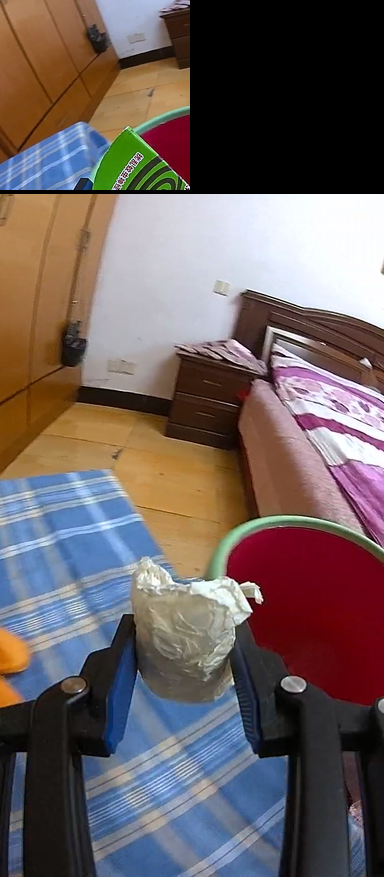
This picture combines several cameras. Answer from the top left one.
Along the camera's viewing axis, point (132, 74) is 2.13 m out.
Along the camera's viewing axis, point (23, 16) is 1.22 m out.
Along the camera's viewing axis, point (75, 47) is 1.66 m out.
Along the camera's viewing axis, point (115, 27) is 2.18 m out.
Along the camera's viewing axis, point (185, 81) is 1.57 m out.
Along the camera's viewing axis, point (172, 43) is 1.69 m out.
